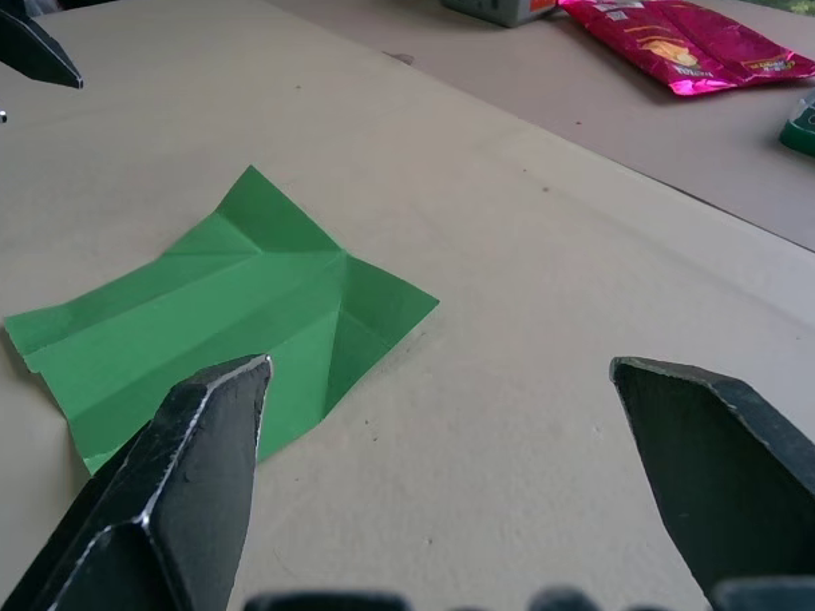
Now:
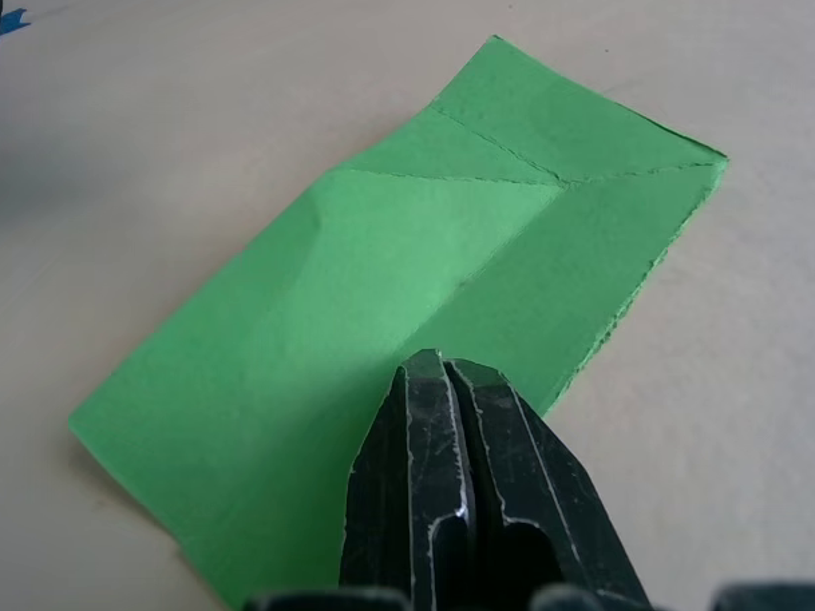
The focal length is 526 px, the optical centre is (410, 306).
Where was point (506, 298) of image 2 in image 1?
[216, 279]
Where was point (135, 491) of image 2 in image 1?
[35, 361]
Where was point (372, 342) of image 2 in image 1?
[151, 300]
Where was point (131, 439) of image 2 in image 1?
[30, 344]
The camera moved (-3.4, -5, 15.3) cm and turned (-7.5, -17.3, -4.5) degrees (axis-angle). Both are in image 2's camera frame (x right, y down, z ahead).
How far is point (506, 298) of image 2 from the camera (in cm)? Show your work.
In image 1: (216, 279)
Lens distortion: small
Corrected for the turn = (216, 279) rotated by (7.5, 17.3, 4.5) degrees = (386, 204)
Disparity in x = 386 - 506 = -120 px
Pixels from centre = 386 - 410 = -24 px
Depth = (focal length * move right - pixels from centre * move ahead) / disparity = (526 * (-3.4) - (-24) * 15.3) / (-120) = (-1788.4 - (-367.2)) / (-120) = -1421.2 / (-120) = 11.8 cm
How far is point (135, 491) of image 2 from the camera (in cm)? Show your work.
In image 1: (35, 361)
Lens distortion: small
Corrected for the turn = (35, 361) rotated by (7.5, 17.3, 4.5) degrees = (237, 269)
Disparity in y = 269 - 491 = -222 px
Pixels from centre = 269 - 306 = -37 px
Depth = (focal length * move down - pixels from centre * move ahead) / disparity = (526 * (-5) - (-37) * 15.3) / (-222) = (-2630 - (-566.1)) / (-222) = -2063.9 / (-222) = 9.3 cm
